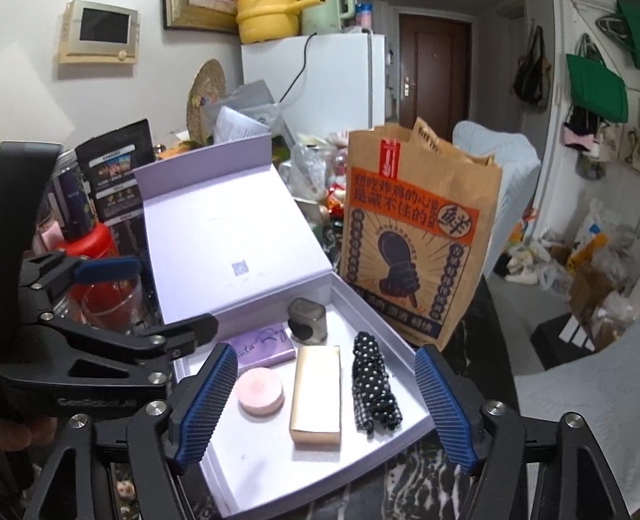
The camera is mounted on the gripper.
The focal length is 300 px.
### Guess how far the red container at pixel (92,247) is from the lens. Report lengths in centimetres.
31.0 centimetres

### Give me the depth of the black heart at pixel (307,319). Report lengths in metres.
0.336 metres

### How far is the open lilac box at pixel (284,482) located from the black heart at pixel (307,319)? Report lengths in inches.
7.2 inches

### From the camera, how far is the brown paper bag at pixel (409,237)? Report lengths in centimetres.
29.0 centimetres

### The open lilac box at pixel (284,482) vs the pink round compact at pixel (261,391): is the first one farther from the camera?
No

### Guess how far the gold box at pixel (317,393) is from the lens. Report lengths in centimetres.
25.6 centimetres

